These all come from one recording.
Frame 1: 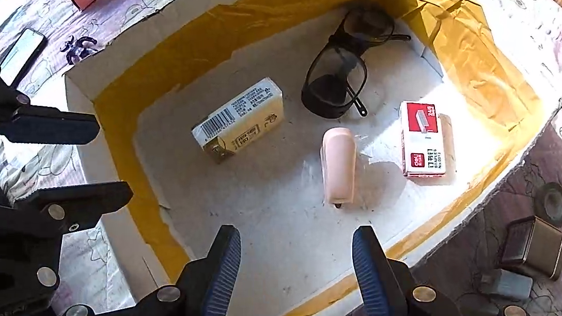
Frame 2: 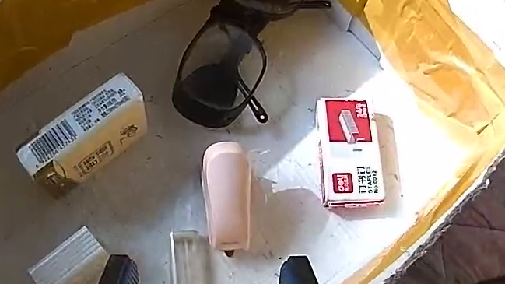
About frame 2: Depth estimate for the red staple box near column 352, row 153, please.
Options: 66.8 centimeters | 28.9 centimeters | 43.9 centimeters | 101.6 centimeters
28.9 centimeters
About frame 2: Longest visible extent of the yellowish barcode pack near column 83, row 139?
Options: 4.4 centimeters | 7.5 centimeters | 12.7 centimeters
7.5 centimeters
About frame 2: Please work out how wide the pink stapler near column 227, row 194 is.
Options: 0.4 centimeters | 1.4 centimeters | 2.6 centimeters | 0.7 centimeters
2.6 centimeters
